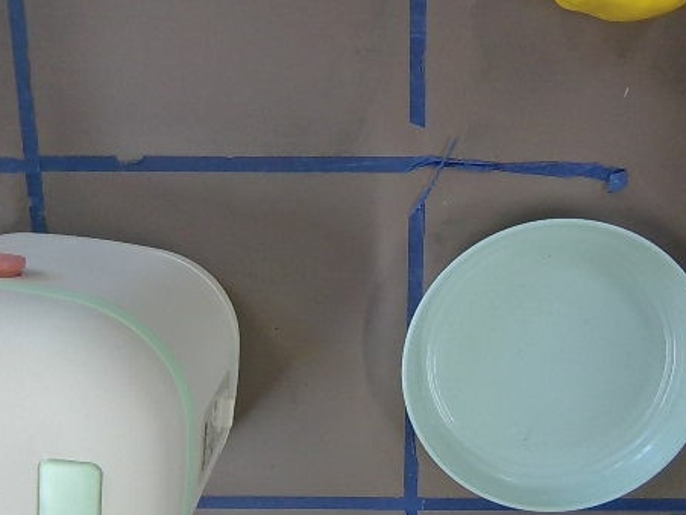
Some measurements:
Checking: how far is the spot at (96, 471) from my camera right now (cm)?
30 centimeters
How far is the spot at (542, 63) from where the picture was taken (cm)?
42 centimeters
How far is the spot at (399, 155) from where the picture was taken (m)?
0.44 meters
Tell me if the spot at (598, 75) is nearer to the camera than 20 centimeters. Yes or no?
No
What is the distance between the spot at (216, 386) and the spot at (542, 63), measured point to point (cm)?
27 centimeters
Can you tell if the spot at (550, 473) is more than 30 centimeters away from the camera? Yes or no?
Yes
